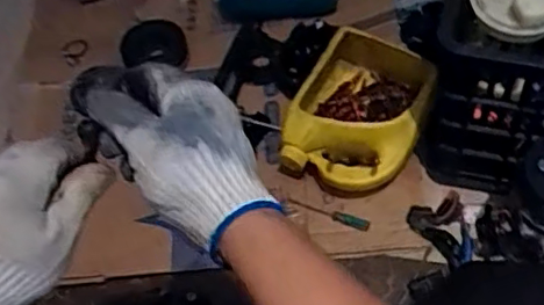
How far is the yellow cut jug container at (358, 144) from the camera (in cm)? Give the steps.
Opposite edges: (388, 41), (331, 189)
Physical size ≈ 22.7 cm
Apparent size = √((388 − 331)² + (189 − 41)²) = 159 px
Focal length ≈ 660 px
Depth = focal length × physical size / apparent size = 660 × 22.7 / 159 = 94.2 cm
